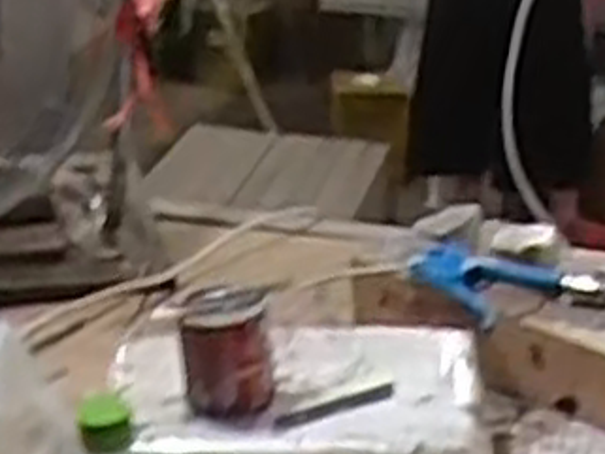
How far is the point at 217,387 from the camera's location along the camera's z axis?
3.023 feet

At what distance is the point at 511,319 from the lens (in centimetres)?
110.7

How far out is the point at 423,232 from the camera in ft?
4.353

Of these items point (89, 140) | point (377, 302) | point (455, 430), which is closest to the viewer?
point (455, 430)

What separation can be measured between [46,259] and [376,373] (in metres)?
0.516

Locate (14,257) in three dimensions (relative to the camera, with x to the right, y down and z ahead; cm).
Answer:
(-28.8, 3.0, 134.2)

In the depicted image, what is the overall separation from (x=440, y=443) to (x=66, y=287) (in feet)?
1.869

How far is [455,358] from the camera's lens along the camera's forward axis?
0.998 metres

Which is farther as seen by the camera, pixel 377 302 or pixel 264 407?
pixel 377 302

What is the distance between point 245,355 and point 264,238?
56.5cm

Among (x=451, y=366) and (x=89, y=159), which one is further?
(x=89, y=159)

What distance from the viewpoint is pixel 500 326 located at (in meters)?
1.085

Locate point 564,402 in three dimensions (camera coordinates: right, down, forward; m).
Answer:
(0.214, 0.143, 1.071)

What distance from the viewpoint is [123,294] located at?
1.330m

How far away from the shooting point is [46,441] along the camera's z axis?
3.203 ft

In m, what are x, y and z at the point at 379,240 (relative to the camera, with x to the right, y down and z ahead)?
(0.083, 0.014, 1.418)

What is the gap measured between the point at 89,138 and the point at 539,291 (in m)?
0.746

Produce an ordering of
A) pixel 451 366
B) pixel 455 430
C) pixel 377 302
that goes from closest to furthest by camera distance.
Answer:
pixel 455 430 < pixel 451 366 < pixel 377 302

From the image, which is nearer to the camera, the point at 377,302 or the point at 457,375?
the point at 457,375

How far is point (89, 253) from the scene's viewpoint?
1.369 m

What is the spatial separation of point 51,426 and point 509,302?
396 mm

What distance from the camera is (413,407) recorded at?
0.924m

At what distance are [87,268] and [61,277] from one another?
0.101 ft
